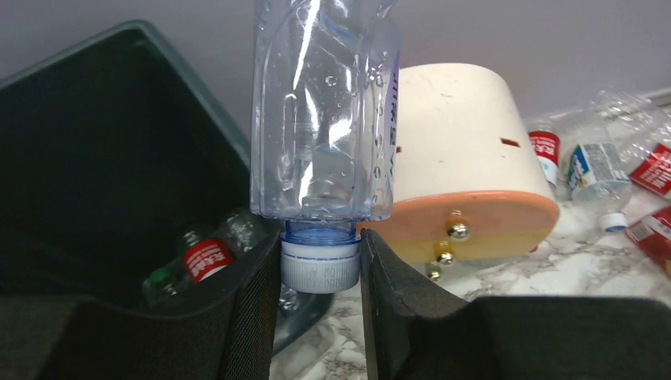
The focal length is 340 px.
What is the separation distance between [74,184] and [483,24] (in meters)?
0.51

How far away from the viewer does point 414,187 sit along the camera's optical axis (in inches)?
11.92

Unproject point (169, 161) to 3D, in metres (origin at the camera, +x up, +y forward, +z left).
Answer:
(0.042, 0.428, 0.212)

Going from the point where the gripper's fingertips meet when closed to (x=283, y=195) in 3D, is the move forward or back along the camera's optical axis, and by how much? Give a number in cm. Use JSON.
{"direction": "back", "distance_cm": 3.2}

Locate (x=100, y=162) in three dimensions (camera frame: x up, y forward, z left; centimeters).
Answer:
(3.5, 37.6, 26.4)

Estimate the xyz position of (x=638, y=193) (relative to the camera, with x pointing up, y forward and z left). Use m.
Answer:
(0.001, 0.537, -0.476)

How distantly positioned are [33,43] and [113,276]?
0.31 meters

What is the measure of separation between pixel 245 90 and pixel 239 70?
0.101 ft

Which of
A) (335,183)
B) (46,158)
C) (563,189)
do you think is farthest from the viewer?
(563,189)

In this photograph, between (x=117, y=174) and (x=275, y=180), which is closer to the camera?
(x=275, y=180)

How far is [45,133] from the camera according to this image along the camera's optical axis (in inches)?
12.75

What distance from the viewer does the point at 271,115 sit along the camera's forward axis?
0.389ft

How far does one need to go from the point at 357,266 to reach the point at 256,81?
0.08m

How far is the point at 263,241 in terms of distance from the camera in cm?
12.6

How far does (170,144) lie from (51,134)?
11.3cm

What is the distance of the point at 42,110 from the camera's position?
310 mm

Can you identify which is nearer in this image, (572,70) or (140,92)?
(140,92)

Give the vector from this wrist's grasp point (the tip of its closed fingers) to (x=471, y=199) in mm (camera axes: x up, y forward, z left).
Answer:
(14, 144, -121)

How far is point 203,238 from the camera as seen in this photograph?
515mm

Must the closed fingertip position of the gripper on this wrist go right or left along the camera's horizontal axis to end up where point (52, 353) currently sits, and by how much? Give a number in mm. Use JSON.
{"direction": "left", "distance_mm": 19}

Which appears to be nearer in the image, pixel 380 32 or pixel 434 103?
pixel 380 32

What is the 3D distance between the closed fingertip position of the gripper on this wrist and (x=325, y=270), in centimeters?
2.9

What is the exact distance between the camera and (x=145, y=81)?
343mm

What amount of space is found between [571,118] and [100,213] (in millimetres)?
735

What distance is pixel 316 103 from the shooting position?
0.379 feet

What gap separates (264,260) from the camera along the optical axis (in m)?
0.10

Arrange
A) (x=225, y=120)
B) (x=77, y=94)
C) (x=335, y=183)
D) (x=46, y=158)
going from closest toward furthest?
(x=335, y=183) < (x=225, y=120) < (x=77, y=94) < (x=46, y=158)
